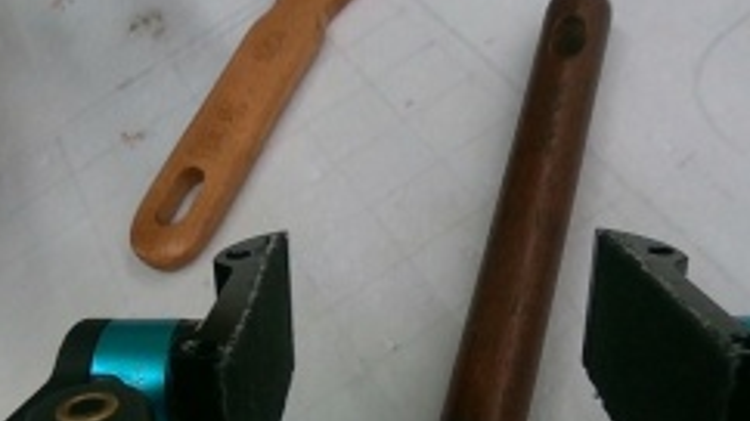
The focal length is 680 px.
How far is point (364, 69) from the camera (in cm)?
21.0
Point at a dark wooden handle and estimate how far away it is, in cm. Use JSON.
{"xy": [497, 363], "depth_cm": 14.0}
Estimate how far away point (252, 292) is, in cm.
8.7
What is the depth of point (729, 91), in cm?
17.2
